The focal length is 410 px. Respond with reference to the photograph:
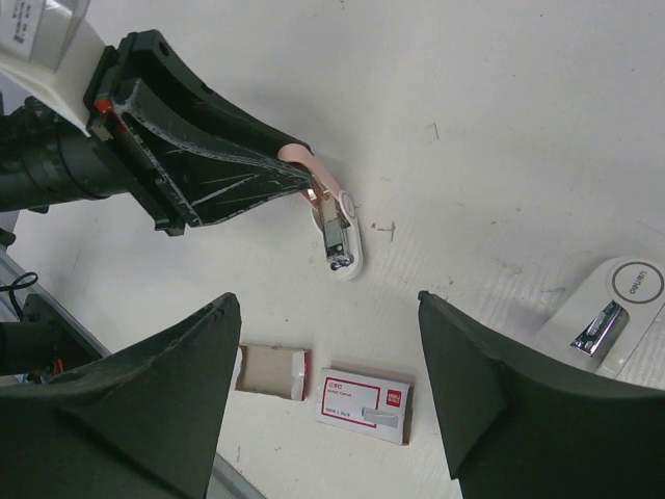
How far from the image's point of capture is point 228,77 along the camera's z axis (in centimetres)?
41.8

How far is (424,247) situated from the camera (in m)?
0.284

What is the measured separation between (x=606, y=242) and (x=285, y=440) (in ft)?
0.864

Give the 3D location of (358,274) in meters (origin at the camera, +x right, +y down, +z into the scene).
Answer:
(0.019, 0.017, 0.307)

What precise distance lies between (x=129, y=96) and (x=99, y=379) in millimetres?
167

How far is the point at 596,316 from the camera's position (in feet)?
0.675

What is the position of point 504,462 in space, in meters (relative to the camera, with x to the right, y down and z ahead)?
(0.033, 0.041, 0.077)

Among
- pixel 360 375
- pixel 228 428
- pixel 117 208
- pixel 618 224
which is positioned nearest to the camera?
pixel 618 224

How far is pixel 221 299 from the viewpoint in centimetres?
13.3

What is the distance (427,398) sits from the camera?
267mm

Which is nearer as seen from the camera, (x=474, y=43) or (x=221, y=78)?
(x=474, y=43)

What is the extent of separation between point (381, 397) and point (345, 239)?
0.366ft

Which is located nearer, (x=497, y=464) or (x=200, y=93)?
(x=497, y=464)

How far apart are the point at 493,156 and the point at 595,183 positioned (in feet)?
0.206

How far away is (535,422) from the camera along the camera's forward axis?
0.215 ft

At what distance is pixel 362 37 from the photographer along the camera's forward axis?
338 mm

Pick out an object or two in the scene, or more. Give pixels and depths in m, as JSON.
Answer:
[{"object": "small pink-and-white plastic stapler", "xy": [342, 232], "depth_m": 0.292}, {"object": "flat red-pink cardboard staple box", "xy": [364, 403], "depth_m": 0.274}]

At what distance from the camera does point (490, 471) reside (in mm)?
84
